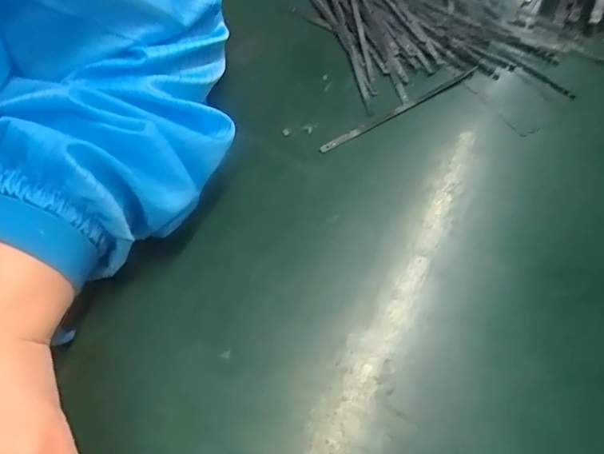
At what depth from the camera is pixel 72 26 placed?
0.683 feet

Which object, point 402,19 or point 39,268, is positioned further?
point 402,19

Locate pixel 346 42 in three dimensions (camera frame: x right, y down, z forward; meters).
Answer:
(0.032, -0.135, 0.349)

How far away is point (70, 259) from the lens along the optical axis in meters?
0.204

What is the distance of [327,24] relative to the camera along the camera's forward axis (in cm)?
36.2

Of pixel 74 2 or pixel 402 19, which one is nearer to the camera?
pixel 74 2

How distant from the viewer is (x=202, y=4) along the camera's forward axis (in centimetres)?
25.4

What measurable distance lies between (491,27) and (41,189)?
31.9cm

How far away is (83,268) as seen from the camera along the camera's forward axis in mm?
211

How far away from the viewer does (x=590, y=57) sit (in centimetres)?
34.3

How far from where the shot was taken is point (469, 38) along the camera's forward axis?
0.344 meters

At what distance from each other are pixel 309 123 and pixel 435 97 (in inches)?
3.51

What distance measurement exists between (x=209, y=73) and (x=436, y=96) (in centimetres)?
15.3

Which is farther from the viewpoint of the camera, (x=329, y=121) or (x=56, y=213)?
(x=329, y=121)

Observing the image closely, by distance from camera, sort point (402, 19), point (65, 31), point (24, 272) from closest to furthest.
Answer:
1. point (24, 272)
2. point (65, 31)
3. point (402, 19)

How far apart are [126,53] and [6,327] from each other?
0.431 ft

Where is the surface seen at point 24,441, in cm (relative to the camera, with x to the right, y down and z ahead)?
(-9.1, 7.0, 15.6)

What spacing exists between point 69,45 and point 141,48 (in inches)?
1.22

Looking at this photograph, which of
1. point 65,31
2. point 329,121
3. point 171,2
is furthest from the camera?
point 329,121

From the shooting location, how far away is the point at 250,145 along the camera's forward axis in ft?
0.972

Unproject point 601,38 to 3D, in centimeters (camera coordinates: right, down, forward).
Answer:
(22.3, -14.0, 35.6)

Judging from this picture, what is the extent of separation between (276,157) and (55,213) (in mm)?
133

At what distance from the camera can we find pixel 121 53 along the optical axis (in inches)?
8.87
